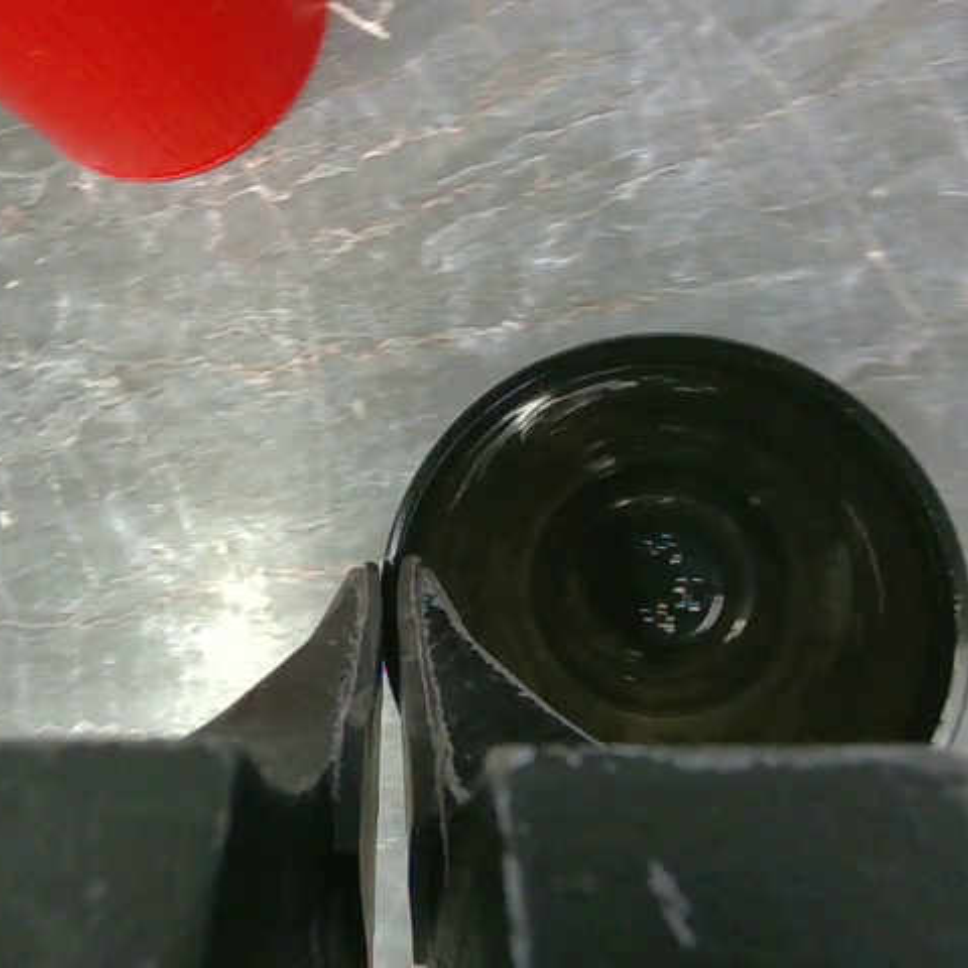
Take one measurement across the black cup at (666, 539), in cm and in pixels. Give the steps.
Real size ≈ 9.6 cm
Endpoints: (390, 539), (956, 539)
Apparent size = 956 − 390 = 566 px
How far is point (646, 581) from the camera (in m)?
0.189
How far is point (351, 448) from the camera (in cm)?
25.2
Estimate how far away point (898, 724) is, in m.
0.151
